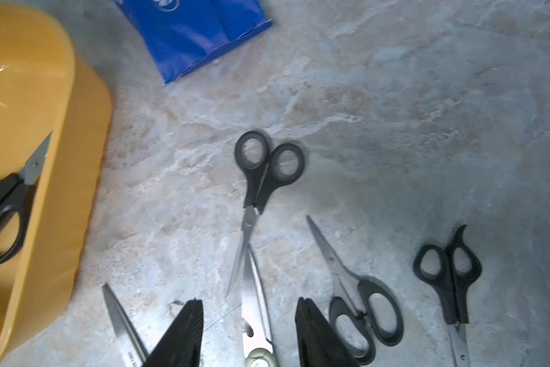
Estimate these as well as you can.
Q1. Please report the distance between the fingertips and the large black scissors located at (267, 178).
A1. 0.127 metres

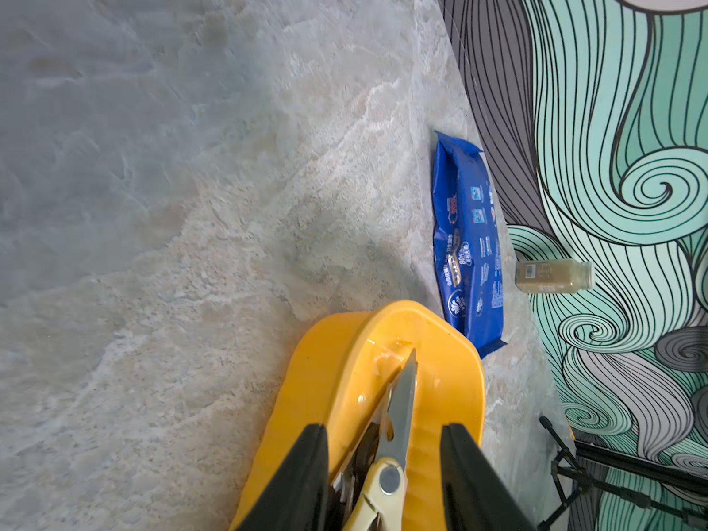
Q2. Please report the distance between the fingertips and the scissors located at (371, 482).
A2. 0.126 metres

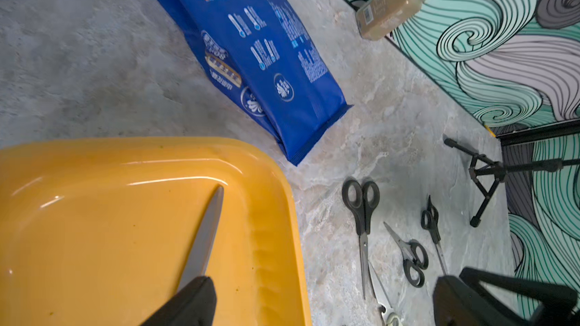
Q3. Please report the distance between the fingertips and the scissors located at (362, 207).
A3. 0.211 metres

